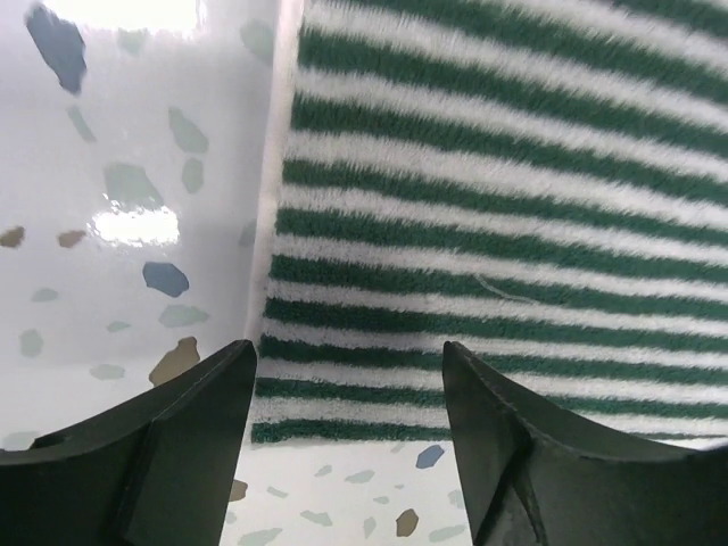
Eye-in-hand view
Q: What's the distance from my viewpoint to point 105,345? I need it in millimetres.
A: 159 mm
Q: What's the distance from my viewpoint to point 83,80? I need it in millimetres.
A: 127 mm
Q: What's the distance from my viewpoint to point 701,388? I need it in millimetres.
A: 226 mm
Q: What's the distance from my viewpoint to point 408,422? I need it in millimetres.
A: 198 mm
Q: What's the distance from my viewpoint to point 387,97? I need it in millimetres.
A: 143 mm
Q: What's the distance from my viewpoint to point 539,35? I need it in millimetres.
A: 143 mm
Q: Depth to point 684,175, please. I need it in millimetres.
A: 177 mm
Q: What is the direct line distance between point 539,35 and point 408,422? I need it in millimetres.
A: 158 mm
